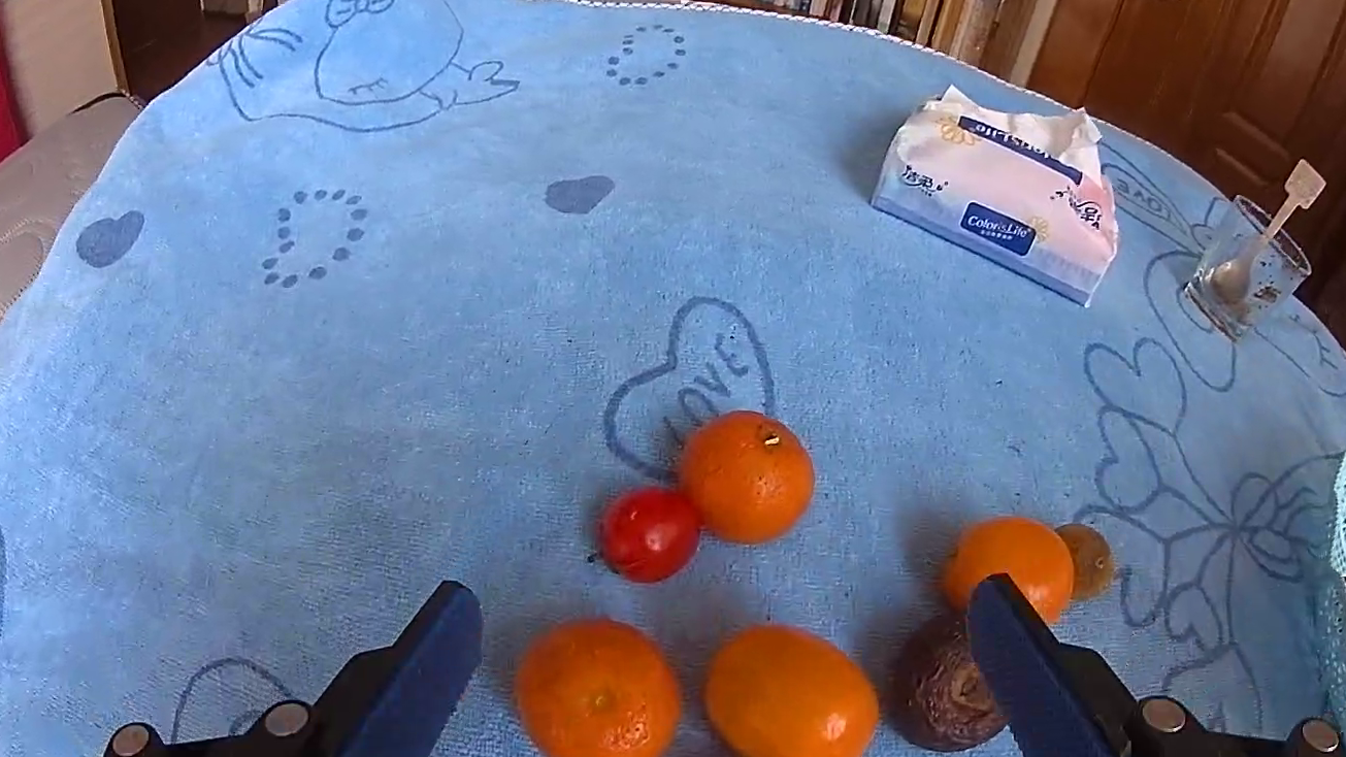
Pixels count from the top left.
1. Along the viewing direction, how far away is the smaller orange at pixel (x=595, y=691)?
5.0 inches
2. How much jaw opening does the red fruit at pixel (x=653, y=528) require?
1.1 inches
3. Find the depth of the blue cloth at pixel (x=423, y=272).
9.2 inches
